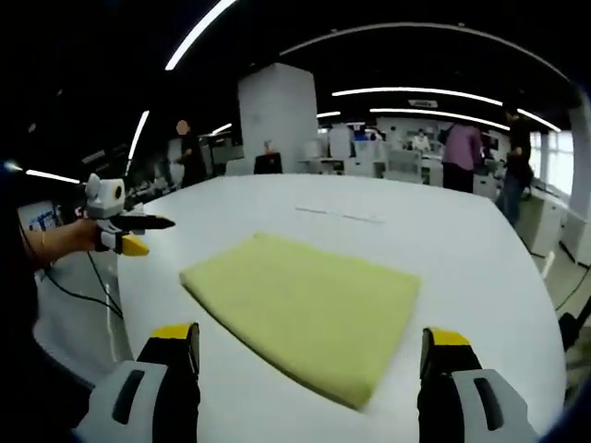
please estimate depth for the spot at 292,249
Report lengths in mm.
approximately 385 mm
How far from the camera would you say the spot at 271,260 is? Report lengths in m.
approximately 0.360 m
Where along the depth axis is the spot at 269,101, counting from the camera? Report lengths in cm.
approximately 268.6 cm
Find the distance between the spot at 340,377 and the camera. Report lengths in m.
approximately 0.154 m
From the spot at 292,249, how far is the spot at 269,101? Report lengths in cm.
approximately 331.3 cm
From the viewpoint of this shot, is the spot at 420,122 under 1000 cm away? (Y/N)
Y
